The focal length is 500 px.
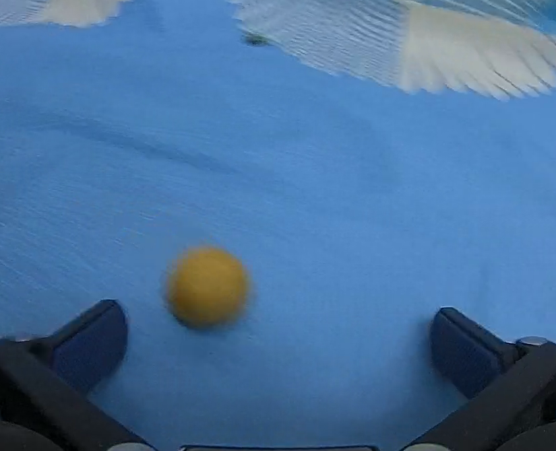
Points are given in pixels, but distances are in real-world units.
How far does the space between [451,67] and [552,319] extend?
0.181 meters

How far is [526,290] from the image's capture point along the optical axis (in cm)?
16.4

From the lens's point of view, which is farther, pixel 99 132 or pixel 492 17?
pixel 492 17

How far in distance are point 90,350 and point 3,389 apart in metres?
0.036

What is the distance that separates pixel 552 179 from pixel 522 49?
0.477 feet

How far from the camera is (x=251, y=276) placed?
0.552 feet

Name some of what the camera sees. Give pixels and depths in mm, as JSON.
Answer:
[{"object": "yellow fruit", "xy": [208, 286], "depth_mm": 149}]

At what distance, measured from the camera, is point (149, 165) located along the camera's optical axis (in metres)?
0.211

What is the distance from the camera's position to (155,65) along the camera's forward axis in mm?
276

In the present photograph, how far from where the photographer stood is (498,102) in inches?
10.14

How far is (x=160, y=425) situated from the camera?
0.423 feet

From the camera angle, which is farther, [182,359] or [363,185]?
[363,185]

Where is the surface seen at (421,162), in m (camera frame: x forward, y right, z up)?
(0.216, 0.063, 0.027)

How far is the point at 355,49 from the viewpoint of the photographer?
0.962 ft

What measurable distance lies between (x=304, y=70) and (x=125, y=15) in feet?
0.470

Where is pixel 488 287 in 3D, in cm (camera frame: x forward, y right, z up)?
(16.6, 7.4, -2.3)

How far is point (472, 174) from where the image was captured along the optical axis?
0.691 ft
